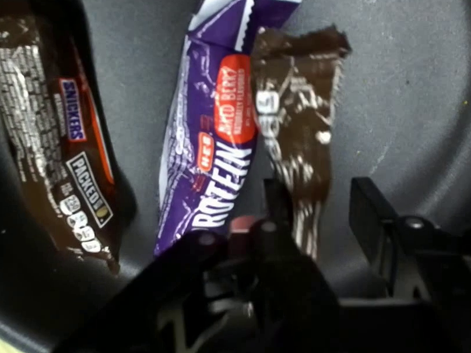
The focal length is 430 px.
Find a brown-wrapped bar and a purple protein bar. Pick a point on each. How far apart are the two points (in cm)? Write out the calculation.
Brown-wrapped bar: pixel (25, 45), depth ~ 16.0 cm
Purple protein bar: pixel (211, 128), depth ~ 17.6 cm
Offset across the image ~ 7.5 cm
Depth offset = 17.6 - 16.0 = 1.6 cm
Straight-line distance = sqrt(offset across the image**2 + depth offset**2) = sqrt(7.5**2 + 1.6**2) = 7.7 cm
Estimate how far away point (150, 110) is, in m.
0.204
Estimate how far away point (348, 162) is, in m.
0.226
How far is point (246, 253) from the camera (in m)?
0.124
